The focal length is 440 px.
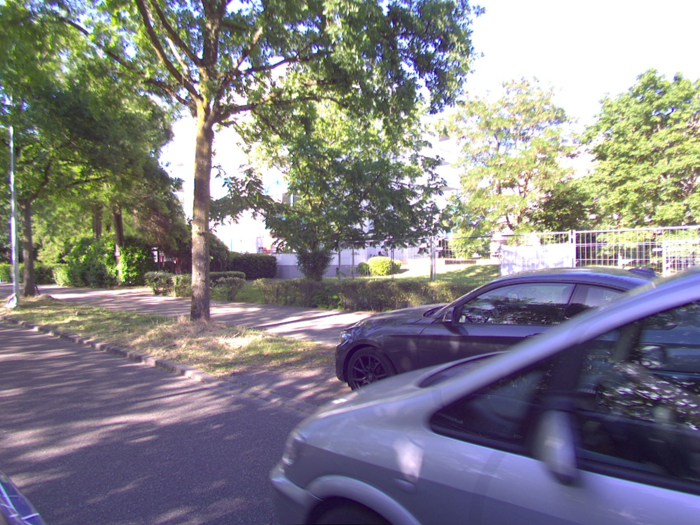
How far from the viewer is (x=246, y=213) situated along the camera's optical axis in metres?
17.8

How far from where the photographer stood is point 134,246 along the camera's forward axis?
24.7 meters

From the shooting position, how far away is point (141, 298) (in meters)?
19.5

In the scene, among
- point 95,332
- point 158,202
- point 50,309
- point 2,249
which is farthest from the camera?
point 2,249

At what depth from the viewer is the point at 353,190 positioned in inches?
670

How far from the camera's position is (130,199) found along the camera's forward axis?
22953 millimetres

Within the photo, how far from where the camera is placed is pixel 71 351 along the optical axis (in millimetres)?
8054

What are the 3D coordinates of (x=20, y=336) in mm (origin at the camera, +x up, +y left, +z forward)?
(-1681, 7736, 10098)

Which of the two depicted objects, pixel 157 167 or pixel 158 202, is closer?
pixel 157 167

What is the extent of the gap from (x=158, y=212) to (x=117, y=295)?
15.1ft

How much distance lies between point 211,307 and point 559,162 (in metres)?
21.2

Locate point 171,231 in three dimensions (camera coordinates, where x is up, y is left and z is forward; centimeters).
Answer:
(167, 986, 2387)

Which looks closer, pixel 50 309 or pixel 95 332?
pixel 95 332

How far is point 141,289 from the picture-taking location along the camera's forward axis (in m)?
24.1

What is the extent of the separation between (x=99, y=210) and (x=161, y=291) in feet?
33.1

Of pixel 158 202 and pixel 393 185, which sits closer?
pixel 393 185

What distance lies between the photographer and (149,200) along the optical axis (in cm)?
2377

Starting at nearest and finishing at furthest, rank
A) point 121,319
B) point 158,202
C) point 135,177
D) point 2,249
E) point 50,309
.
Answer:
point 121,319 → point 50,309 → point 135,177 → point 158,202 → point 2,249

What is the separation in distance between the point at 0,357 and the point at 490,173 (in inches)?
950

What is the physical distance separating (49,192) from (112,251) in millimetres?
7528

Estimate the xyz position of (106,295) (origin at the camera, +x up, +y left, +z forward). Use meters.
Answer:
(-1.59, 11.99, 21.30)

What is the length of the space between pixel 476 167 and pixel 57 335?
957 inches

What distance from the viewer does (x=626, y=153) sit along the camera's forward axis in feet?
70.5
